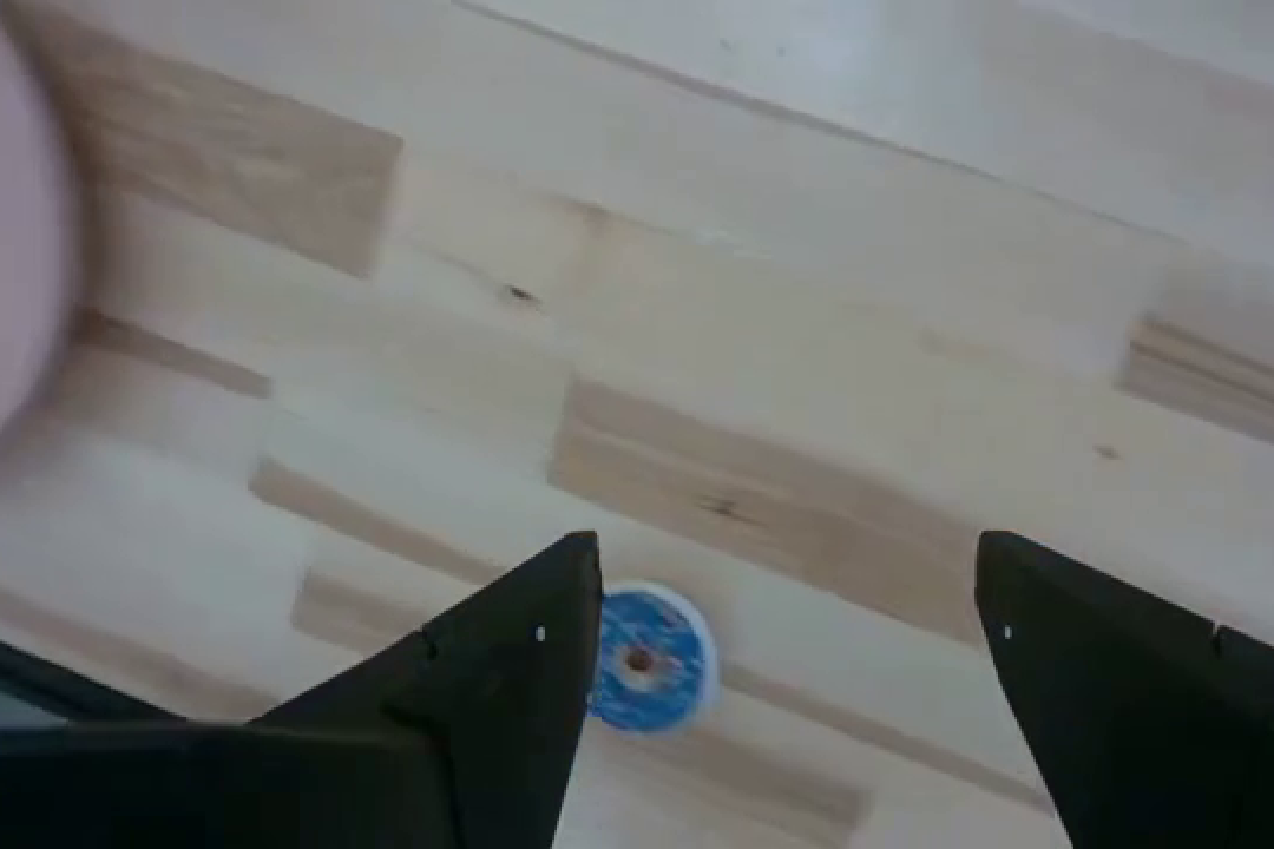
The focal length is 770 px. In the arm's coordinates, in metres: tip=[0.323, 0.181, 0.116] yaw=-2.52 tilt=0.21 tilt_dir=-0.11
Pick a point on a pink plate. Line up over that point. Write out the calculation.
Pink plate: pixel (15, 166)
Going straight down, the gripper lands at: (820, 400)
Gap right in the picture ≈ -0.263 m
Gap up in the picture ≈ 0.071 m
Picture right, in the arm's axes = (cos(yaw), sin(yaw)) = (cos(-2.52), sin(-2.52)) = (-0.813, -0.582)
Picture up, in the arm's axes = (-sin(yaw), cos(yaw)) = (0.582, -0.813)
Move = gap right · picture right + gap up · picture up = -0.263 · (-0.813, -0.582) + 0.071 · (0.582, -0.813) = (0.255, 0.095) m
Goal = tip + move = (0.323, 0.181) + (0.255, 0.095) = (0.578, 0.276) m
Length of the move = √(0.255² + 0.095²) = 0.272 m
Lined up already (within 0.02 m)? 0.272 ≥ 0.02, so no
